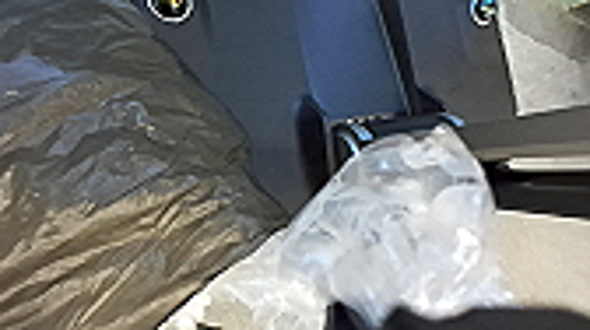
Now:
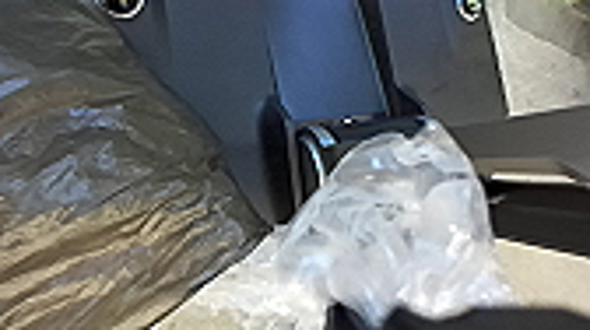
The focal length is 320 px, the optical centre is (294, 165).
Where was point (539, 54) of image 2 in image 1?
[538, 57]
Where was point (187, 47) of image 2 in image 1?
[231, 49]
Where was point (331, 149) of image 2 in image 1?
[368, 142]
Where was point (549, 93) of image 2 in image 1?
[549, 93]
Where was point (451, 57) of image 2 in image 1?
[466, 59]
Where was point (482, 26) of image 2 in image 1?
[493, 30]
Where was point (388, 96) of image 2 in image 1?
[409, 96]
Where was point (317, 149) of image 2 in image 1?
[356, 143]
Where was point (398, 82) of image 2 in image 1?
[419, 82]
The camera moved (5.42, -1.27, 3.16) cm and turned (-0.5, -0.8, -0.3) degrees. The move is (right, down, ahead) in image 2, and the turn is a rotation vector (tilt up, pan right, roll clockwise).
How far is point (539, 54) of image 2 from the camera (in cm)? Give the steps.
Same point in image 1: (538, 57)
Lens distortion: small
Corrected for the turn = (538, 57) rotated by (0.5, 0.8, 0.3) degrees = (546, 54)
Shift in x = 546 − 539 = 7 px, too small to triangulate
Estimated depth ≈ 119.6 cm
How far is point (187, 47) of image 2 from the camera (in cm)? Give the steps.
Same point in image 1: (231, 49)
Lens distortion: small
Corrected for the turn = (231, 49) rotated by (0.5, 0.8, 0.3) degrees = (236, 46)
Shift in x = 236 − 187 = 49 px
Pixels from centre = 236 − 294 = -58 px
Depth = (focal length × move right − pixels from centre × move ahead) / shift = (320 × 5.42 − (-58) × 3.16) / 49 = (1734.4 − (-183.28)) / 49 = 1917.68 / 49 = 39.1 cm
